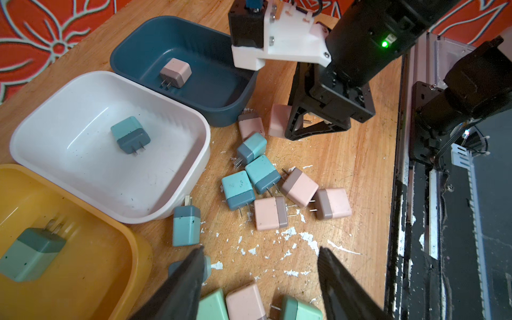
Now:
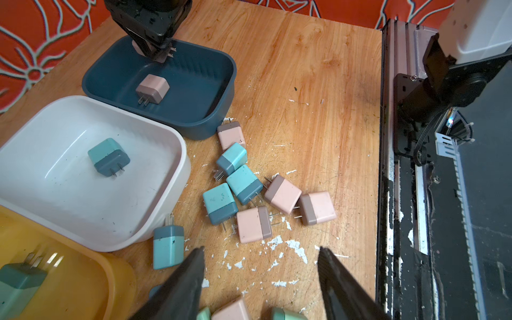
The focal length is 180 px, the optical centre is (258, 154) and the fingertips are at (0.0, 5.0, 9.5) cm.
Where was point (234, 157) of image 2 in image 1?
[255, 146]
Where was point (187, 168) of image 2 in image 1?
[208, 153]
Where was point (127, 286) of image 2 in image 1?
[145, 260]
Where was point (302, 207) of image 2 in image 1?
[318, 201]
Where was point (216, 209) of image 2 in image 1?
[234, 194]
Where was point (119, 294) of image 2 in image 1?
[140, 265]
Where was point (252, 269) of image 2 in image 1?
[266, 256]
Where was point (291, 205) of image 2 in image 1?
[308, 198]
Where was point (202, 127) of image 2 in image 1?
[224, 114]
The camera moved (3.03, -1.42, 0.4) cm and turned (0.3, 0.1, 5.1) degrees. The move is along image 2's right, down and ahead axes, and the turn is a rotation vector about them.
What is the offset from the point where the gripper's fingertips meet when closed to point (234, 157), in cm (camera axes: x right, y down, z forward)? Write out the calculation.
In image 1: (255, 146)
Lens distortion: small
With the camera's turn undone = (255, 146) rotated by (-0.3, -0.1, -5.1) degrees = (254, 147)
Disparity in x = 254 − 234 = 20 px
Pixels from centre = 254 − 258 = -4 px
Depth = (focal length × move right − pixels from centre × move ahead) ÷ disparity = (180 × 3.03 − (-4) × 0.4) ÷ 20 = (545.4 − (-1.6)) ÷ 20 = 547 ÷ 20 = 27.4 cm
Right of the camera ≈ -3.8 cm
Down from the camera ≈ 0.4 cm
Offset = (right, down, depth) − fingertips = (-3.8, 0.4, 27.4) − (0.0, 5.0, 9.5) = (-3.8, -4.6, 17.9) cm
Between the fingers? no
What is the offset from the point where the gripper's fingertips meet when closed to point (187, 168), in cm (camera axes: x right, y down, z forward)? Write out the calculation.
In image 1: (208, 153)
Lens distortion: small
With the camera's turn undone = (208, 153) rotated by (-0.3, -0.1, -5.1) degrees = (208, 158)
Disparity in x = 208 − 187 = 21 px
Pixels from centre = 208 − 258 = -50 px
Depth = (focal length × move right − pixels from centre × move ahead) ÷ disparity = (180 × 3.03 − (-50) × 0.4) ÷ 21 = (545.4 − (-20)) ÷ 21 = 565.4 ÷ 21 = 26.9 cm
Right of the camera ≈ -10.7 cm
Down from the camera ≈ 1.9 cm
Offset = (right, down, depth) − fingertips = (-10.7, 1.9, 26.9) − (0.0, 5.0, 9.5) = (-10.7, -3.1, 17.4) cm
Between the fingers? no
